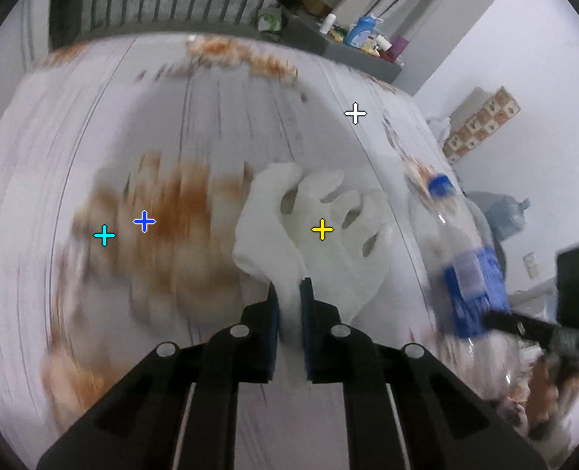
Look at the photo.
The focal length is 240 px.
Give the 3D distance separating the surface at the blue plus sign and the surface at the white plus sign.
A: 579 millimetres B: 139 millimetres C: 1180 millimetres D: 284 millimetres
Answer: D: 284 millimetres
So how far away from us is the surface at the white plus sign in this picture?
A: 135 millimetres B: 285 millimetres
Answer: B: 285 millimetres
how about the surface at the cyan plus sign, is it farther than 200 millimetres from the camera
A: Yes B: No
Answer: B: No
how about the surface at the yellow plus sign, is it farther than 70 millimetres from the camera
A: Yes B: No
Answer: A: Yes
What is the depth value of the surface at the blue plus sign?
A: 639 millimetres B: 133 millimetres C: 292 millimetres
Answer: B: 133 millimetres
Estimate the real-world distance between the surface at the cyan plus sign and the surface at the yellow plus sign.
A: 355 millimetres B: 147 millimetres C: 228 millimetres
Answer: B: 147 millimetres
